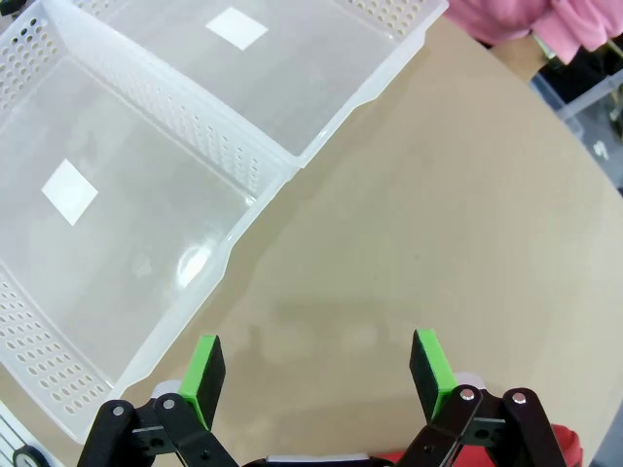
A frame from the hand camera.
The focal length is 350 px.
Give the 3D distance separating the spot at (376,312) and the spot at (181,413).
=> 7.8 inches
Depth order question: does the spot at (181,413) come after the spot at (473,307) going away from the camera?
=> no
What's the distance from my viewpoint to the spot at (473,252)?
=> 11.3 inches
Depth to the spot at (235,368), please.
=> 9.7 inches
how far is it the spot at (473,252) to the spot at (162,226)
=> 10.1 inches
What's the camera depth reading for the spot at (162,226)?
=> 9.8 inches
